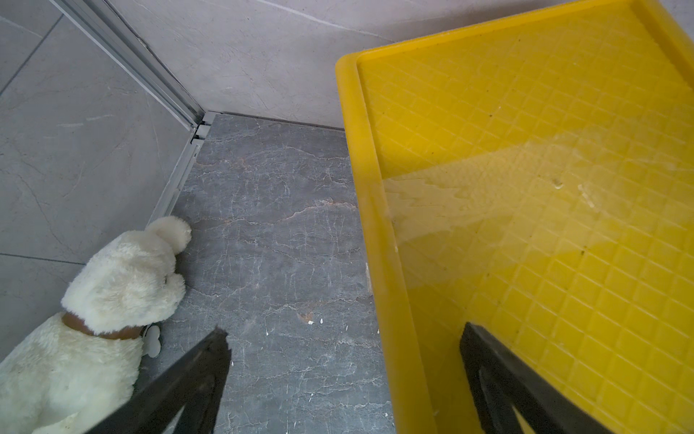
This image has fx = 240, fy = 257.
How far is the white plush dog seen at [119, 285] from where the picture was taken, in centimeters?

about 25.0cm

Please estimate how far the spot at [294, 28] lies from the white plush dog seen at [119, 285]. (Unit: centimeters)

about 31.8cm

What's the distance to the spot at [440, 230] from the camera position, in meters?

about 0.111m

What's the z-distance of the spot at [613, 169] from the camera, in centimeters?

about 11.4cm

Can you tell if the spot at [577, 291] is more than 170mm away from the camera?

no

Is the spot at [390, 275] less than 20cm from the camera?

yes

